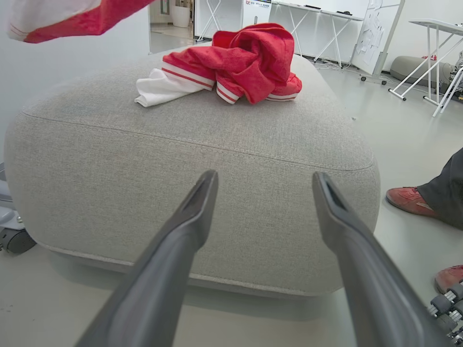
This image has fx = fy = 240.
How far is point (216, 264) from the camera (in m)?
0.340
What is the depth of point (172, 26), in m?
4.222
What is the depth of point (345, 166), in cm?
30.3
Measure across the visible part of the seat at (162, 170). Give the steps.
True size ≈ 51.0 cm
Edges: (5, 164), (379, 179)
Size in pixels = sqrt((379 - 5)^2 + (179 - 164)^2) = 374 px
